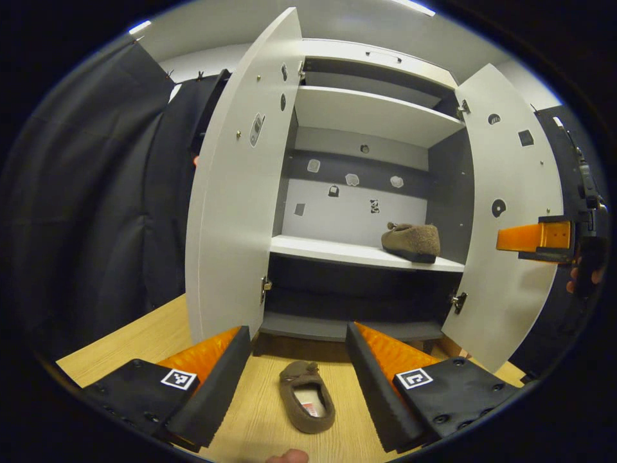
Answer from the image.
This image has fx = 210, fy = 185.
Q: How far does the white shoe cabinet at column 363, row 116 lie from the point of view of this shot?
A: about 58 centimetres
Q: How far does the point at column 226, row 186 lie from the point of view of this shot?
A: about 21 centimetres
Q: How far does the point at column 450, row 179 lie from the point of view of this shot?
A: about 57 centimetres
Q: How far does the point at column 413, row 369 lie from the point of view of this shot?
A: about 7 centimetres
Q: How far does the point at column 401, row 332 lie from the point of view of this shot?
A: about 48 centimetres
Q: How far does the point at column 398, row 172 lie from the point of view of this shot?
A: about 74 centimetres
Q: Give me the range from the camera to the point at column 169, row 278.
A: about 97 centimetres
